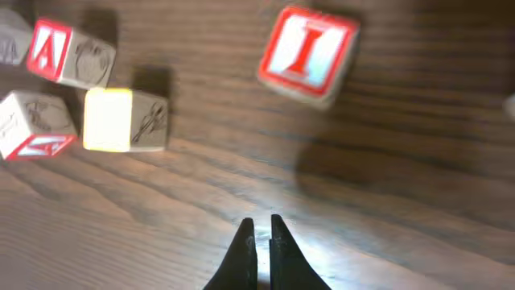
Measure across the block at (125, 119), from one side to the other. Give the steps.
True size ~ 3.1 cm
Opposite edges: (124, 151), (127, 88)
Size in pixels = sqrt((127 - 124)**2 + (151 - 88)**2) = 63 px
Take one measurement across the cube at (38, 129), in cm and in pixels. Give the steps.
True size ~ 4.2 cm
Opposite edges: (38, 93), (38, 157)
Size in pixels = 157 - 93 = 64 px
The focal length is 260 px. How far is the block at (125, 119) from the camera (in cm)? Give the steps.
Distance from the camera = focal length * true size / size in pixels = 260 * 3.1 / 63 = 12.8 cm
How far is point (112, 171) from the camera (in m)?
0.167
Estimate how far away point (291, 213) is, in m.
0.132
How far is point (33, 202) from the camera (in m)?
0.190
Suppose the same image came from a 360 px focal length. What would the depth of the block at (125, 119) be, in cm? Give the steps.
Distance from the camera = focal length * true size / size in pixels = 360 * 3.1 / 63 = 17.7 cm
